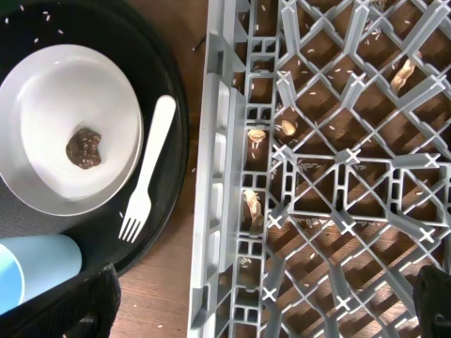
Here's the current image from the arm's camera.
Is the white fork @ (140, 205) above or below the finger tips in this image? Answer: Above.
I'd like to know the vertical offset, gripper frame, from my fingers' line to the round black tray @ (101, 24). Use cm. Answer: Up by 7.8 centimeters.
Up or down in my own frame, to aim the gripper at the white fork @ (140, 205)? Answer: Down.
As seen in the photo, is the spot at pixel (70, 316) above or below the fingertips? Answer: Below.
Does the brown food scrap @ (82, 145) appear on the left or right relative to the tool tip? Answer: Left.
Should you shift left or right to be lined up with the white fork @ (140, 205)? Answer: Left.
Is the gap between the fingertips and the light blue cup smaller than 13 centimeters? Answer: No.
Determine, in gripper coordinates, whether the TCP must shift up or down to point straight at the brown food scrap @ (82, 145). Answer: Down.
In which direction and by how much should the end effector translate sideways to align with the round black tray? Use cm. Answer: Left by 18.7 centimeters.
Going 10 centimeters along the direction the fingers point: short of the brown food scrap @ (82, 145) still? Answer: Yes.
